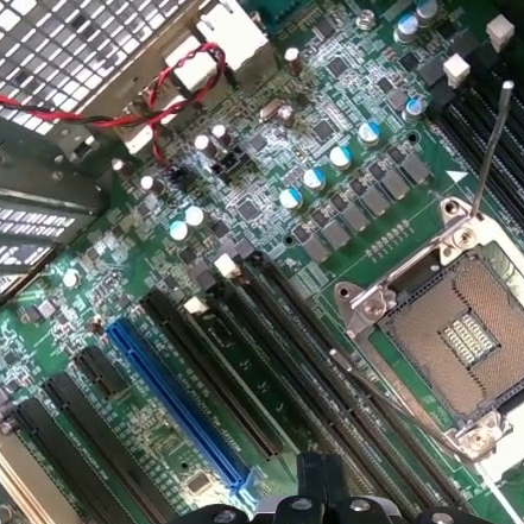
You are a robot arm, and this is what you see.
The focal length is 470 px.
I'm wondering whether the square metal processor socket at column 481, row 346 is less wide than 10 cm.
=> Yes.
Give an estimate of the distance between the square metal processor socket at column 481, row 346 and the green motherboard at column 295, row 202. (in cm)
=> approx 9.9 cm
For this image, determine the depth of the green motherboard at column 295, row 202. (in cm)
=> It's about 19.3 cm away.
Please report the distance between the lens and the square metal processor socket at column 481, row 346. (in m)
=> Around 0.197 m.
